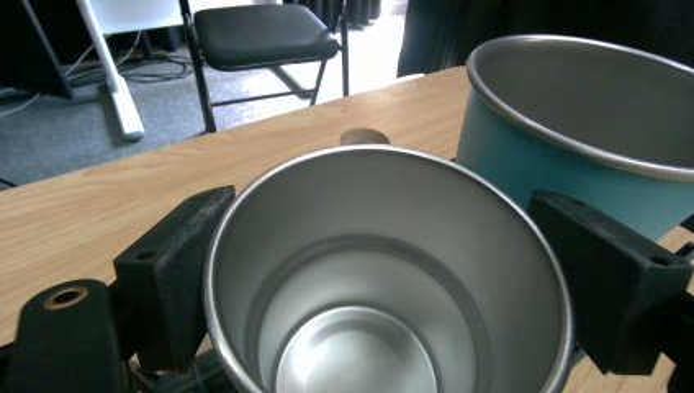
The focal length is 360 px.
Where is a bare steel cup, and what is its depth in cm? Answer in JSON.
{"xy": [360, 328], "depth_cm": 11.6}
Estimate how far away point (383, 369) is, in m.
0.11
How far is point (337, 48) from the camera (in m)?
1.01
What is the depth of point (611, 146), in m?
0.14
